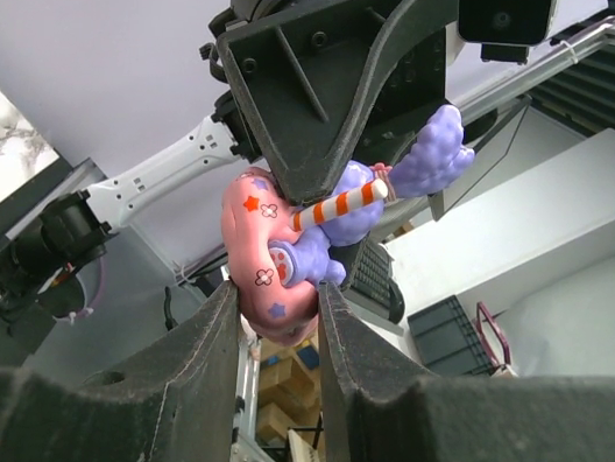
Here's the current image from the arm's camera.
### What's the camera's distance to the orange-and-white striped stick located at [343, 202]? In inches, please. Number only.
6.0

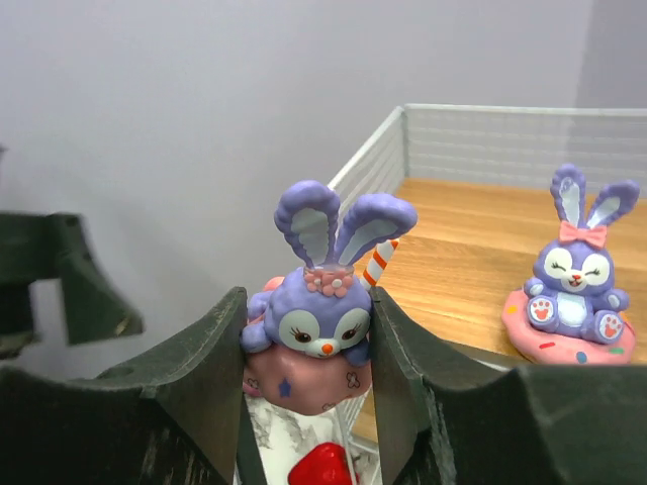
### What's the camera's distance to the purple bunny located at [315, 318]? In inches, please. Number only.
4.7

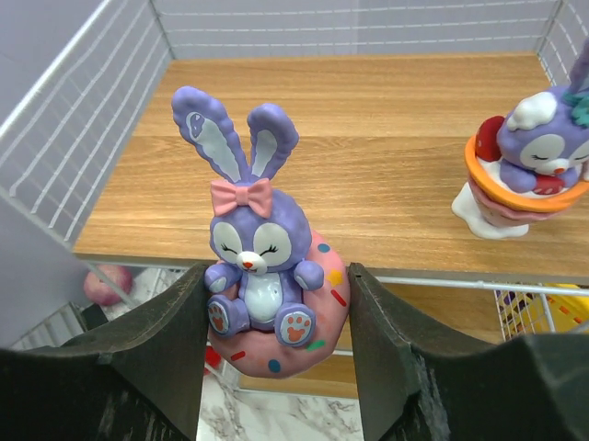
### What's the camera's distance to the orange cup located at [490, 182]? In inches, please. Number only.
5.9

